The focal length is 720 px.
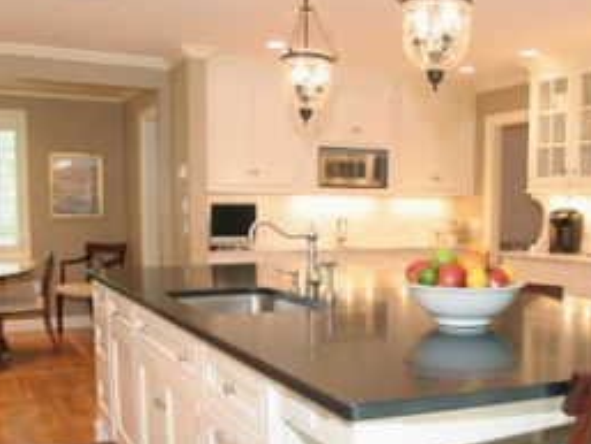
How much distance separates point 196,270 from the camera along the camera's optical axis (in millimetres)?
4015

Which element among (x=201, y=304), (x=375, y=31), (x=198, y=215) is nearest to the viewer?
(x=201, y=304)

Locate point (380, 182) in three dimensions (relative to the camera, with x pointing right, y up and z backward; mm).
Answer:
(781, 345, -6458)

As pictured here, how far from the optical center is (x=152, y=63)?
6.21 meters

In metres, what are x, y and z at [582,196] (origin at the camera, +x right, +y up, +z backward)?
(2.27, 0.20, -5.45)

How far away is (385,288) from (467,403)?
1.73m

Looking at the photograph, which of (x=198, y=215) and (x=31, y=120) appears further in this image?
(x=31, y=120)

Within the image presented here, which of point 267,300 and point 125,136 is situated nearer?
point 267,300

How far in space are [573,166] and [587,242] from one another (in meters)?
0.66

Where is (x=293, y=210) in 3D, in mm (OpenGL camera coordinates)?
(3, 92, -6476)

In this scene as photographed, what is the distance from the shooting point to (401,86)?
21.4 feet

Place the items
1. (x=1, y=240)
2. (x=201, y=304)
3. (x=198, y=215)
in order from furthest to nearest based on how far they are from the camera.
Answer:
(x=1, y=240), (x=198, y=215), (x=201, y=304)

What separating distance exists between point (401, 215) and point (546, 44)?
2303 millimetres

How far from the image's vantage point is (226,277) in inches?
144

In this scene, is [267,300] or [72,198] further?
[72,198]

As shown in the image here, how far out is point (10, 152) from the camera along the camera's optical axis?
25.5 feet

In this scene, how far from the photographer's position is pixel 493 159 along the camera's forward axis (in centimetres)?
656

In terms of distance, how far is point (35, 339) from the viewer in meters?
7.36

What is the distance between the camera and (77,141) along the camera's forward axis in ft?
26.0

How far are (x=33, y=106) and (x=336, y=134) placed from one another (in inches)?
132

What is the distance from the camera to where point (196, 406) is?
2.29 m

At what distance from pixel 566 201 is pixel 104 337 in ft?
12.4

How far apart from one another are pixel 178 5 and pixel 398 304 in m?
2.72
